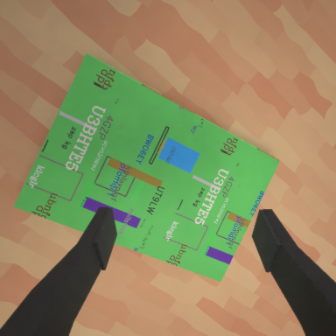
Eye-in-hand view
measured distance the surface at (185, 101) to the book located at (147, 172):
3 in
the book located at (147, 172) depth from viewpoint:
7 in
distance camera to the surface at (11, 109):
7 in
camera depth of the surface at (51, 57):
7 in
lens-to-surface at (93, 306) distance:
8 in
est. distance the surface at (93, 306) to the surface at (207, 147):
7 in
